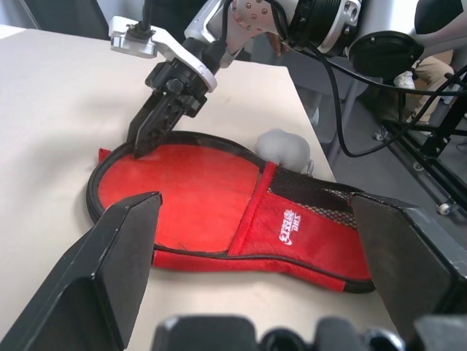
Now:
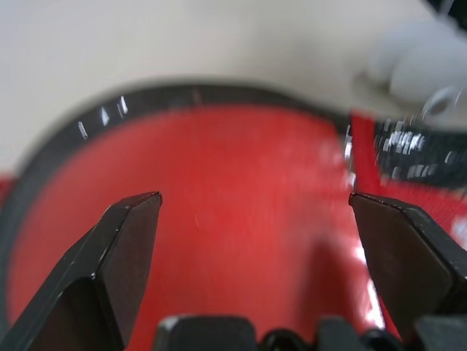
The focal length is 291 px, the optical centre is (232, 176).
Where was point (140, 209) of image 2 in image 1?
on the gripper
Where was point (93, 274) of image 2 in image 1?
on the gripper
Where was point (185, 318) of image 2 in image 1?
on the gripper
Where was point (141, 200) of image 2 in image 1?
on the gripper
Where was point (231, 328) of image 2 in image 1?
on the gripper
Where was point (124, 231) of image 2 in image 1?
on the gripper
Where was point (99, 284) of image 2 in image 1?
on the gripper
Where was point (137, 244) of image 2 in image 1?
on the gripper
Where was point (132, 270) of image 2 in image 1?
on the gripper
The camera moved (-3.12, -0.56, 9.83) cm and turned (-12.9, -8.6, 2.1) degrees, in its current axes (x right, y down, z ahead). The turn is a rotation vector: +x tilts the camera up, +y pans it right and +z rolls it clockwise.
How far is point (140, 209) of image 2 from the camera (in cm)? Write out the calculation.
In image 1: it moves with the camera, so can't triangulate
Depth by eye ≈ 8.1 cm
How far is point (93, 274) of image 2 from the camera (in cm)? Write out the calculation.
In image 1: it moves with the camera, so can't triangulate
Depth by eye ≈ 5.7 cm
